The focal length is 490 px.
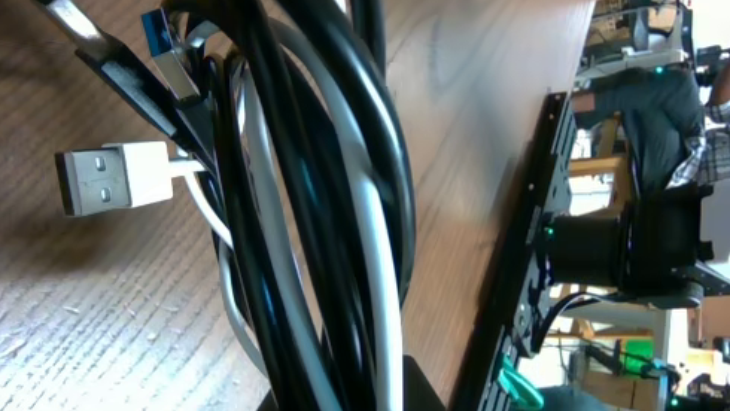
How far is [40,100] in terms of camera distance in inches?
5.61

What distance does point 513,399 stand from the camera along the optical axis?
0.403 meters

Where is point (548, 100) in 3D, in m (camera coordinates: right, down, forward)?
(0.213, -0.122, 0.566)

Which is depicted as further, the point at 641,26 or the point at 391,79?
the point at 641,26

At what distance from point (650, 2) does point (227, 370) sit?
12.655 feet

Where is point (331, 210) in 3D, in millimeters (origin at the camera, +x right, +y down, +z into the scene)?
(-5, 1, 68)

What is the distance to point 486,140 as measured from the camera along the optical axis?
1.377 feet

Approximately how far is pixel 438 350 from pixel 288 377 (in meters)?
0.296

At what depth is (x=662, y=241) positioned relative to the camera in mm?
360

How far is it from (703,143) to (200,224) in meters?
2.095

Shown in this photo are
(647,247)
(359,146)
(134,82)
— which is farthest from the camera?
(647,247)

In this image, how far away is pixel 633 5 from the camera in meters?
3.300

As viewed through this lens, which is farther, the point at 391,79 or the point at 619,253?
the point at 619,253

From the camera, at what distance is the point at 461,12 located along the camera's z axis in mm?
380

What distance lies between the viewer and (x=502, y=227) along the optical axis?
447mm

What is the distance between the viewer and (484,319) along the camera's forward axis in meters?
0.401

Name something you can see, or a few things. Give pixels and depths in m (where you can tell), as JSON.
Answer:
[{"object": "white USB plug", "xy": [113, 179], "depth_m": 0.121}, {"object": "black plug", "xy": [99, 40]}, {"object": "black rail", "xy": [529, 241], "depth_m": 0.431}]

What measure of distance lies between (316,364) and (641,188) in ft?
6.701
